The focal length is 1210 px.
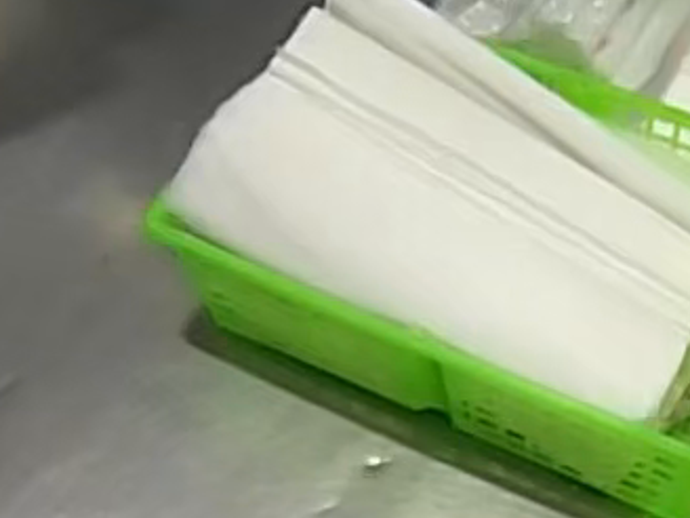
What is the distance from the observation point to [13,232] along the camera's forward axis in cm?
80.7

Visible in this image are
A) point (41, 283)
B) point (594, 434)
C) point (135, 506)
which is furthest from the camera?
point (41, 283)

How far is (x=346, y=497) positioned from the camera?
26.93 inches

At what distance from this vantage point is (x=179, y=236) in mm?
668

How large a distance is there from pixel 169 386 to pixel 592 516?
0.859 feet

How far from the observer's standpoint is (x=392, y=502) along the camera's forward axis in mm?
676

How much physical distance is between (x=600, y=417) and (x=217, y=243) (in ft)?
0.72

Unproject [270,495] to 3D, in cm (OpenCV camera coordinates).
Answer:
(-4.1, 13.4, 69.0)

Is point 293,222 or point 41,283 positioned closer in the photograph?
point 293,222

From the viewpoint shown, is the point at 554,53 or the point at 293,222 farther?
the point at 554,53

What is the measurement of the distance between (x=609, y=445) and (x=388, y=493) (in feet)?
0.45

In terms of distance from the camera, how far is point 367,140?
0.66 metres

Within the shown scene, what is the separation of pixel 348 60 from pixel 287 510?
25.4cm

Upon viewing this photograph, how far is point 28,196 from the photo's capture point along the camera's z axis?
82.6cm

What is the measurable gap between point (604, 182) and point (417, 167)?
0.11m

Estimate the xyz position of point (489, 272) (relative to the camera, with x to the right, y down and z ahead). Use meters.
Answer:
(0.077, 0.007, 0.646)

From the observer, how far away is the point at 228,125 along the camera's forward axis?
66.3cm

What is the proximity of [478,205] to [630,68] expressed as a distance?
0.563 feet

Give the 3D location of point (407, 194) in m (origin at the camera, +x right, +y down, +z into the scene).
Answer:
(0.034, -0.034, 0.653)

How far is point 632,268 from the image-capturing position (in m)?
0.66

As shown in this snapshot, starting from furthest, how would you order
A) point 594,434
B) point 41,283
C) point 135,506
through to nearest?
point 41,283, point 135,506, point 594,434

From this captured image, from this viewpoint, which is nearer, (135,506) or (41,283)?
(135,506)

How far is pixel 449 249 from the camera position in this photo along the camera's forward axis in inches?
25.52
